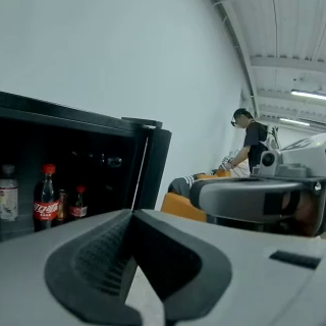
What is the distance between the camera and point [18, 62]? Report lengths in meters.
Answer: 0.309 m or so.
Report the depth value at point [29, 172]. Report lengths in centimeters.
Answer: Close to 39.2 cm.
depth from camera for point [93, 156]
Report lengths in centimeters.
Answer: I'd say 36.9 cm.
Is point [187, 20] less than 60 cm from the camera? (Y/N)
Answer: N
